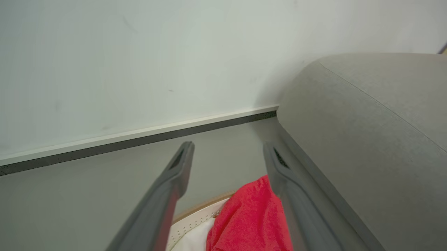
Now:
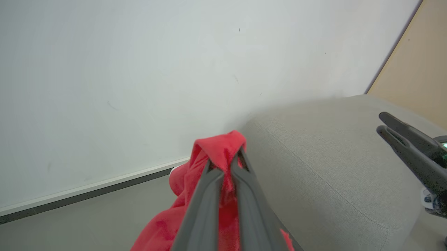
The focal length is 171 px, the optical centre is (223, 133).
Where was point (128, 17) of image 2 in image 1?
out of view
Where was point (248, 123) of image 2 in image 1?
[306, 68]
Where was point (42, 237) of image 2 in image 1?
[54, 191]
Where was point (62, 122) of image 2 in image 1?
[64, 45]
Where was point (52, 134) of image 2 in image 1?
[53, 61]
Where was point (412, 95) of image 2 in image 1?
out of view
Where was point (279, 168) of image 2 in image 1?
[357, 127]
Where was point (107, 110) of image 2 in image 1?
[121, 31]
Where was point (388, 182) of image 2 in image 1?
out of view
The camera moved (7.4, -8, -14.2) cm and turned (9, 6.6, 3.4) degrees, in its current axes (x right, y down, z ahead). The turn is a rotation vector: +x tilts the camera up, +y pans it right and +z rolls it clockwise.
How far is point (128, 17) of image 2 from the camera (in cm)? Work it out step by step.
Match in image 1: out of view, so can't triangulate
Estimated depth ≈ 40.2 cm
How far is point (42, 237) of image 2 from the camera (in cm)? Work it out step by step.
Match in image 1: (54, 191)
Lens distortion: too large to triangulate
Estimated depth ≈ 50.1 cm
